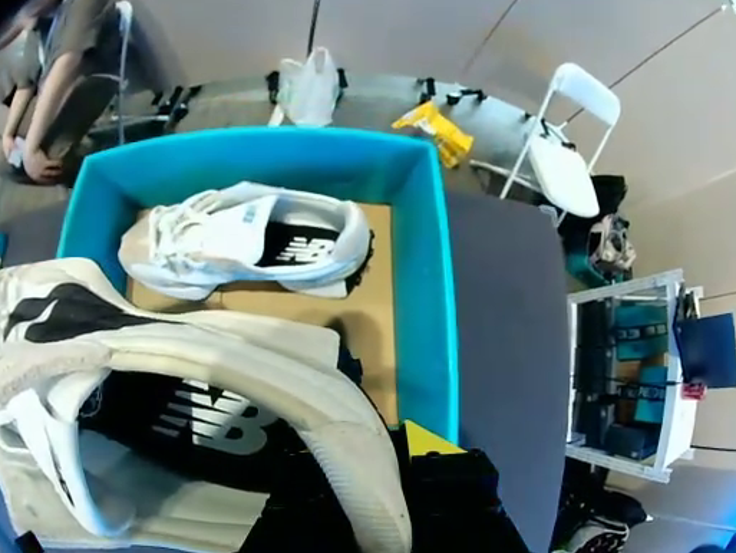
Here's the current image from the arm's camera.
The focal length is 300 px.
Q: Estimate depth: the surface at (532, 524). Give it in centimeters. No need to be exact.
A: 33 centimeters
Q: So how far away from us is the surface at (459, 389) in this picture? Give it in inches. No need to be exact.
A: 14 inches
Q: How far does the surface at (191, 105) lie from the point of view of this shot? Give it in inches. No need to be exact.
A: 48 inches
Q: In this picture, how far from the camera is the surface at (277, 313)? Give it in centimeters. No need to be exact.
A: 34 centimeters
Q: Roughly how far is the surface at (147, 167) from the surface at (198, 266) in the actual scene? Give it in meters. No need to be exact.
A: 0.14 meters
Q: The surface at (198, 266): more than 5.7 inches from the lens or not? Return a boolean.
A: true
